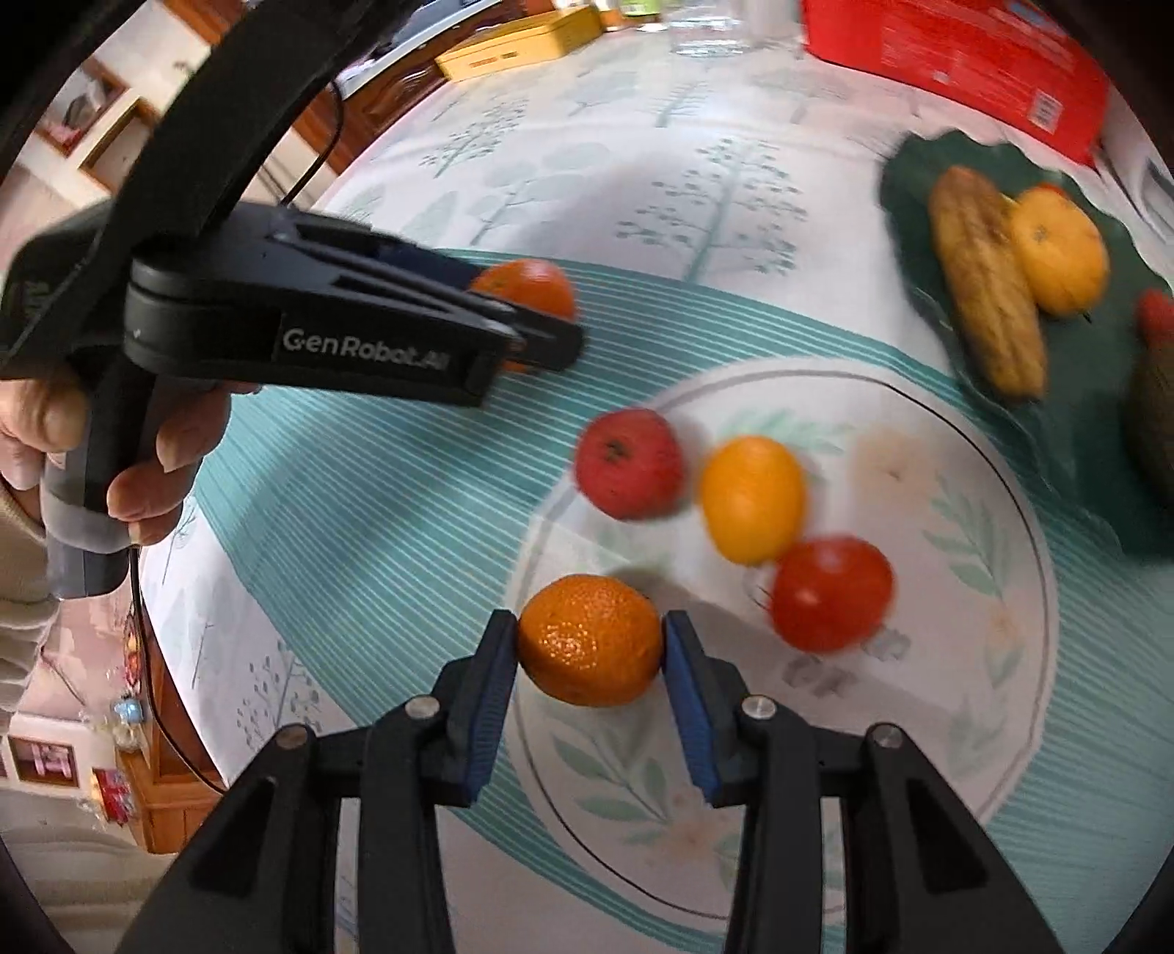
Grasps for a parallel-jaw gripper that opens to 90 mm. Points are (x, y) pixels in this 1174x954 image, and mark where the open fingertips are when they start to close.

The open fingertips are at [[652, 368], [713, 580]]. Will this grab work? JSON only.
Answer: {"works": false, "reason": "blocked"}

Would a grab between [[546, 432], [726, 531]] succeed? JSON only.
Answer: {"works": false, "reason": "blocked"}

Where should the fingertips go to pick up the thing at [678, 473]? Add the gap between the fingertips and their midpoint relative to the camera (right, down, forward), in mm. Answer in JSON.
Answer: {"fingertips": [[613, 379], [657, 593]], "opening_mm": 75, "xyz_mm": [15, -9, 142]}

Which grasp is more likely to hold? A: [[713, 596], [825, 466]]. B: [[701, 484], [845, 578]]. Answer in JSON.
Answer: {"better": "A", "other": "finger_hits_object"}

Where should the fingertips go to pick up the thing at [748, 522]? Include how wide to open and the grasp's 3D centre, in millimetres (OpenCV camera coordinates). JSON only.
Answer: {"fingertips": [[715, 612], [847, 495]], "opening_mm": 54, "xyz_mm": [57, 14, 121]}

